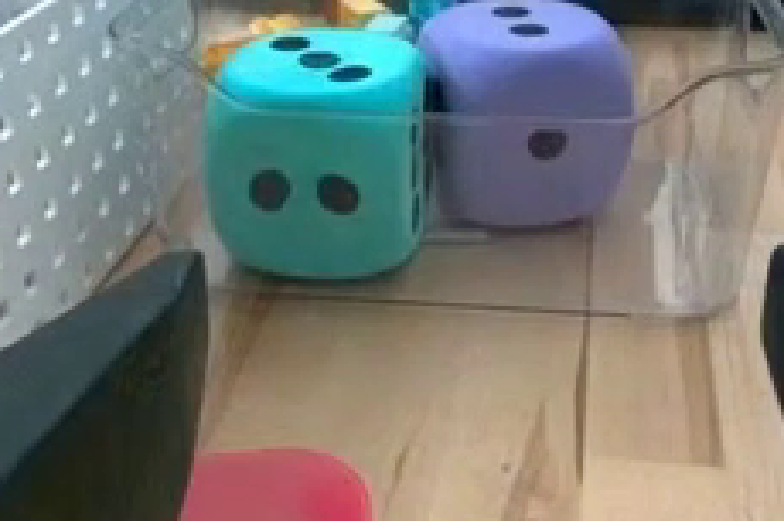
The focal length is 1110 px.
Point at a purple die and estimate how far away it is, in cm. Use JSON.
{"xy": [526, 56], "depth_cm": 45.3}
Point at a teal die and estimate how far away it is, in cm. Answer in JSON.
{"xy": [311, 117], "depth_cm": 41.2}
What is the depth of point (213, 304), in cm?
43.2
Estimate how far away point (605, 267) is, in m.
0.451
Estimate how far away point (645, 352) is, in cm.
39.8
